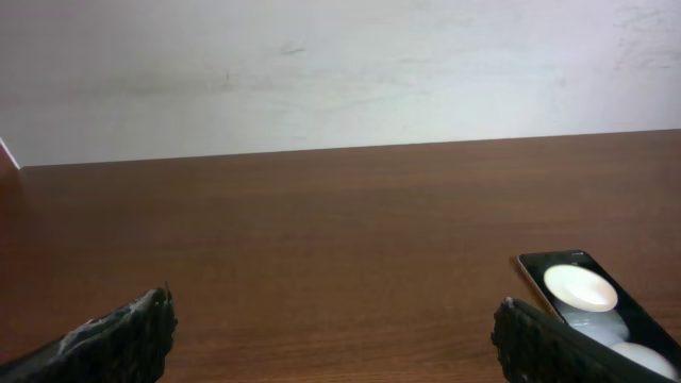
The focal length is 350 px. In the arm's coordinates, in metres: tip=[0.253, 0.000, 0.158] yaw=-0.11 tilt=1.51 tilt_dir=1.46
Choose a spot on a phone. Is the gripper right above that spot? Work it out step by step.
Phone: pixel (590, 302)
Where the gripper would land: below the picture
Offset right in the picture ~ 0.207 m
Offset up in the picture ~ 0.144 m
Picture right, in the arm's axes = (cos(yaw), sin(yaw)) = (cos(-0.11), sin(-0.11)) = (0.994, -0.110)
Picture up, in the arm's axes = (-sin(yaw), cos(yaw)) = (0.110, 0.994)
Move = offset right * picture right + offset up * picture up = 0.207 * (0.994, -0.110) + 0.144 * (0.110, 0.994) = (0.222, 0.120) m
New position = tip + move = (0.253, 0.000) + (0.222, 0.120) = (0.475, 0.120) m
Length of the move = sqrt(0.222**2 + 0.120**2) = 0.252 m
Lined up (within 0.02 m)? 0.252 >= 0.02, so no
